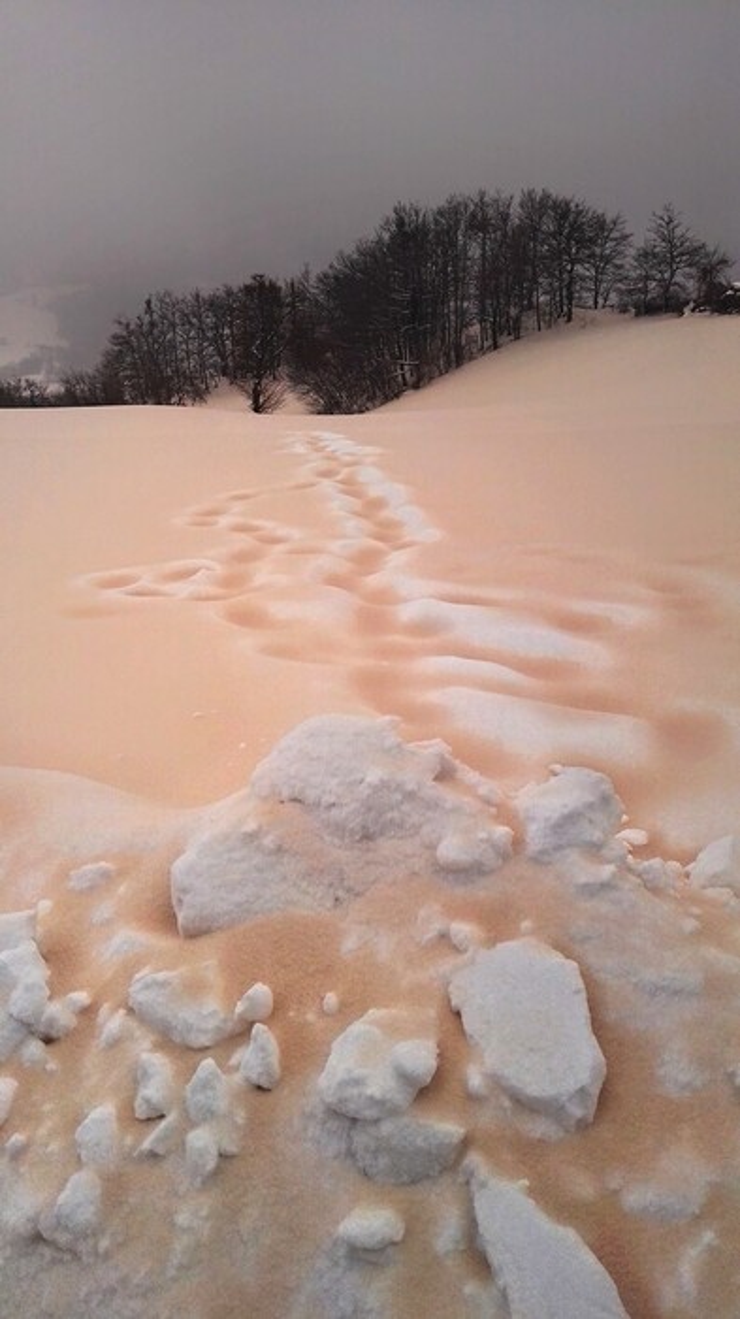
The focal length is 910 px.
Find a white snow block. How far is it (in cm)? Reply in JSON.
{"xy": [332, 828], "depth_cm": 171.1}
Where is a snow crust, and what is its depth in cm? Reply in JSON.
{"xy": [533, 1027], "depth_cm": 140.0}
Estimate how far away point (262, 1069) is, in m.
1.377
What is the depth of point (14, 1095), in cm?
141.1
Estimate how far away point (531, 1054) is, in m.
1.368
